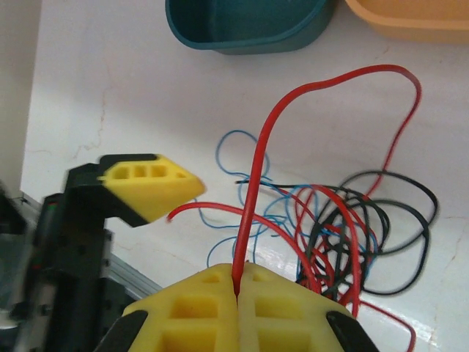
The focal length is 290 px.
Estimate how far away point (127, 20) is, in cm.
39.8
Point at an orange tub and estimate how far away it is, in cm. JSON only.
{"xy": [437, 21], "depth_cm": 18.5}
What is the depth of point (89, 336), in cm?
16.5
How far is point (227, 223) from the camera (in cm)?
34.5
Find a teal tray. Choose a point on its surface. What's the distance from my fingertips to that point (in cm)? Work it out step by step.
Where the fingertips would meet: pixel (237, 279), depth: about 9.4 cm
Teal tray: pixel (231, 27), depth: about 32.2 cm
Ahead = object depth - fingertip depth = 32.2 - 9.4 = 22.8 cm
Right of the fingertips: about -0.3 cm
Down from the fingertips: about -20.1 cm
Straight-line distance = sqrt(ahead^2 + right^2 + down^2) = sqrt(22.8^2 + (-0.3)^2 + (-20.1)^2) = 30.4 cm
